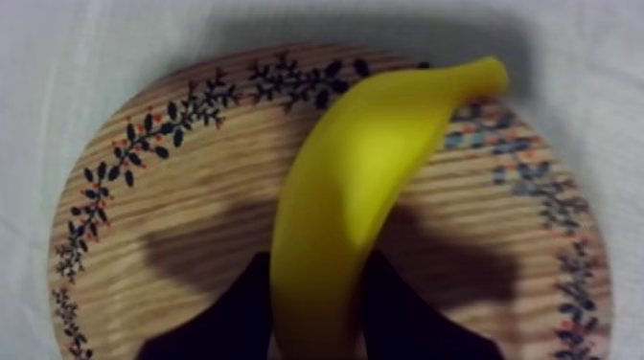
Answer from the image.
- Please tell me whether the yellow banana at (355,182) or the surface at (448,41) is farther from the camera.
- The surface at (448,41) sits farther back.
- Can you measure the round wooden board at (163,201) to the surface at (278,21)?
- Close to 0.092 meters.
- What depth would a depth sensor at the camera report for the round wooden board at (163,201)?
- The round wooden board at (163,201) sits about 0.153 meters away.
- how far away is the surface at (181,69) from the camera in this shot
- Around 0.142 meters.
